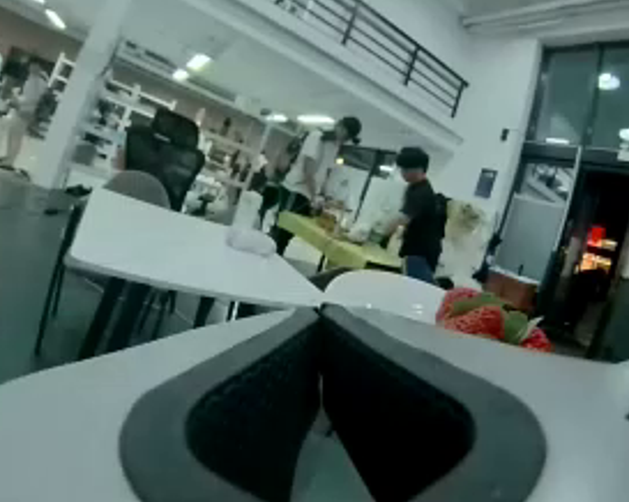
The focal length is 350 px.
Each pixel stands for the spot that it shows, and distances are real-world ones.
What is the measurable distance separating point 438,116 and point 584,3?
311.4 centimetres

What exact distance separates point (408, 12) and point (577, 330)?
230.64 inches

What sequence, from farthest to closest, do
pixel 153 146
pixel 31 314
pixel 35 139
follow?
pixel 35 139
pixel 153 146
pixel 31 314

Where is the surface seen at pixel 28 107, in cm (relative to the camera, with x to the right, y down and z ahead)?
(-390.9, -166.8, 362.4)

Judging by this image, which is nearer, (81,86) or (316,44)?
(81,86)

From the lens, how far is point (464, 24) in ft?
17.84

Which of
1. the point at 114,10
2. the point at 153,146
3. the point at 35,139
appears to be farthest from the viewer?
the point at 35,139

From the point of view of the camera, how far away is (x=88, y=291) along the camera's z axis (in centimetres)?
206.4

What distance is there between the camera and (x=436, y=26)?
5.21m

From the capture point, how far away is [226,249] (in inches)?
48.85

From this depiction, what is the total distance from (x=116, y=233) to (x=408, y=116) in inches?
206.56

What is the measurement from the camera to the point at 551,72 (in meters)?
4.95

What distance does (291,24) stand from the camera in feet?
11.75

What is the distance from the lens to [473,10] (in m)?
5.36

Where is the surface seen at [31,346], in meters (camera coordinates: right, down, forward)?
(-1.260, 0.520, 1.389)

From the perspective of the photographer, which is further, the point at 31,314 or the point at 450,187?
the point at 450,187

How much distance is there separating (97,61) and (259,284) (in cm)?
330.9

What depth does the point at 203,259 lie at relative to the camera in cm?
103.1

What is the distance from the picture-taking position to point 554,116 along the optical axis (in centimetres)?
493.2

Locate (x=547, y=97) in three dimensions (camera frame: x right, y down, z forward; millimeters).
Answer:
(4143, -2414, 5034)

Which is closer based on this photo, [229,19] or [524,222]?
[229,19]

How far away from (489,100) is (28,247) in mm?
6800

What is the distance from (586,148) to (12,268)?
6844mm
